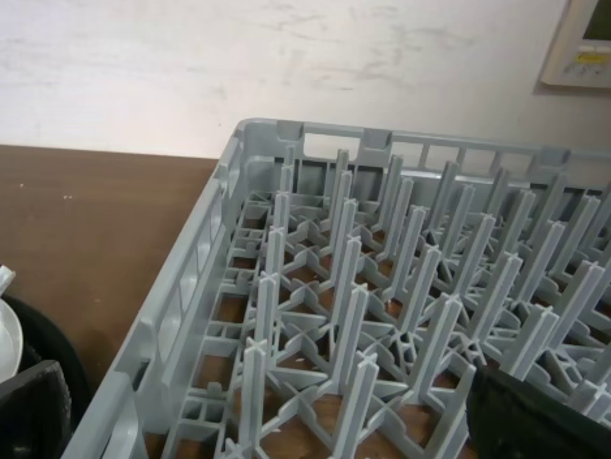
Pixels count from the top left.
how about point (227, 37), is it farther than 110cm from the camera
Yes or no?
=> no
How long would a straight line from point (543, 140) to point (439, 44) be (centimetres)? Tell me briefly.
=> 21.0cm or so.
i need the depth for point (439, 44)
In centimetres, please. Tell me briefly.
=> Maybe 54.9cm.
Given point (59, 340) and point (543, 140), return the one farther from the camera. Answer in a sentence.
=> It's point (543, 140).
i need the depth for point (193, 124)
In centimetres, please. Answer in a sentence.
=> It's roughly 58.4cm from the lens.
